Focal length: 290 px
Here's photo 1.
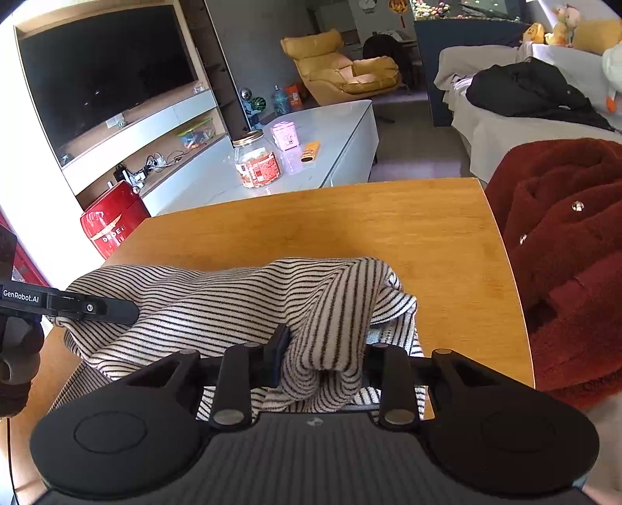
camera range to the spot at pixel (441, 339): 17.4 centimetres
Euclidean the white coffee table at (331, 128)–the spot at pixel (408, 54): 310.1 centimetres
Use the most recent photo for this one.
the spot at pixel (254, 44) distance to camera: 299.8 centimetres
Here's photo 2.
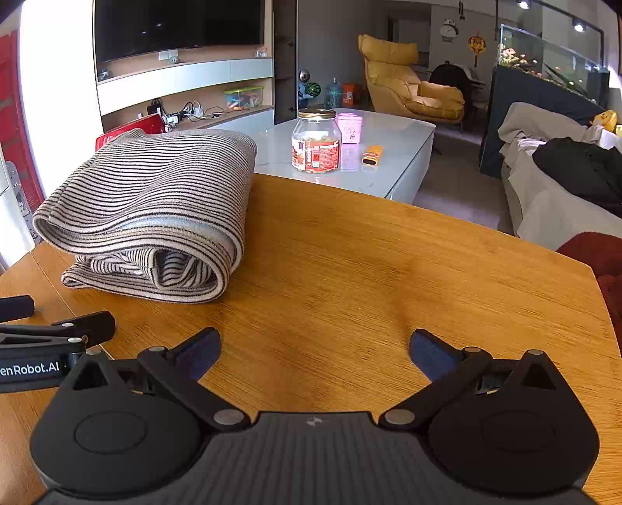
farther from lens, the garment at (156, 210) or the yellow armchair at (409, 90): the yellow armchair
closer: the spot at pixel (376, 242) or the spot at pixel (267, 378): the spot at pixel (267, 378)
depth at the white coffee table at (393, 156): 78.9 centimetres
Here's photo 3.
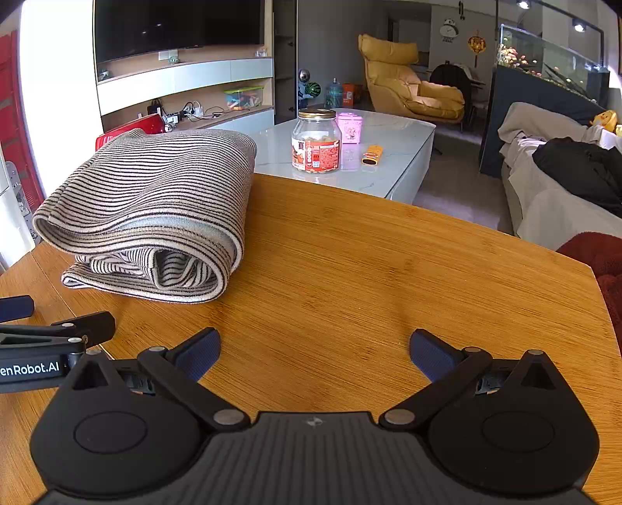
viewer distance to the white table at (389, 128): 109.0 centimetres
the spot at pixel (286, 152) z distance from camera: 78.1 centimetres
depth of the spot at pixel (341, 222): 25.8 centimetres
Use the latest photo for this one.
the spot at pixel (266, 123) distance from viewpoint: 250.8 centimetres
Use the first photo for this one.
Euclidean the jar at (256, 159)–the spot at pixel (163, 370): 71.7 centimetres
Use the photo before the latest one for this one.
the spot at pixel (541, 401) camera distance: 4.9 centimetres
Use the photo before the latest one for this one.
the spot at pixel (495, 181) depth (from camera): 179.7 centimetres
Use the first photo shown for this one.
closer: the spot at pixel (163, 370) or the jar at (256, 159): the spot at pixel (163, 370)
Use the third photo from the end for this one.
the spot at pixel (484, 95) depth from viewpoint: 82.9 centimetres
